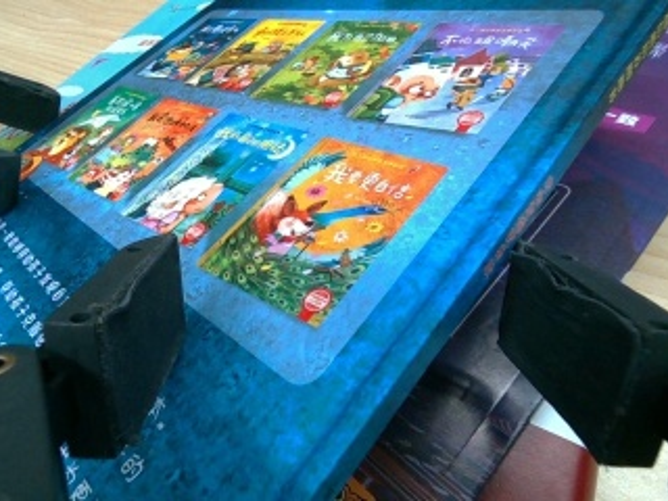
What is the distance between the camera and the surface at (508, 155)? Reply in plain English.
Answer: The surface at (508, 155) lies at roughly 95 mm from the camera.
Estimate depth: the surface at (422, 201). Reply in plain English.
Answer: The surface at (422, 201) has a depth from the camera of 94 mm.
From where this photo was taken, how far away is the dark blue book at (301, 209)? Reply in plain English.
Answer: The dark blue book at (301, 209) has a depth from the camera of 103 mm.
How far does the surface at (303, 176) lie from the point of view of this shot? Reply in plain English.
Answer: The surface at (303, 176) appears at a camera distance of 114 mm.
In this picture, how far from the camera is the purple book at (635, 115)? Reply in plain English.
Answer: The purple book at (635, 115) lies at roughly 171 mm from the camera.
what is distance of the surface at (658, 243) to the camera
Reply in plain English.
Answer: The camera sees the surface at (658, 243) at a depth of 193 mm.
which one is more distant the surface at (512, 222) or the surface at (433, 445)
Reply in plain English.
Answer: Comparing how far the surface at (512, 222) and the surface at (433, 445) are from the camera, the farther is the surface at (433, 445).
